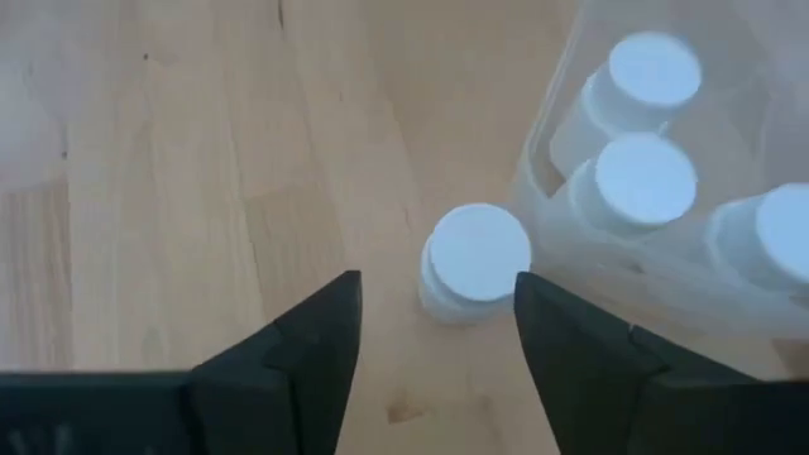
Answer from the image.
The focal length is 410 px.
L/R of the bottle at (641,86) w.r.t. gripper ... Right.
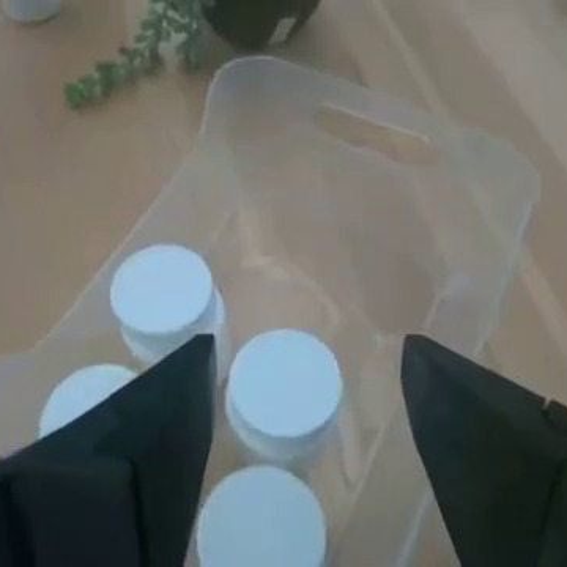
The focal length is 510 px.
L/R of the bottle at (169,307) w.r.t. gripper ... Left.
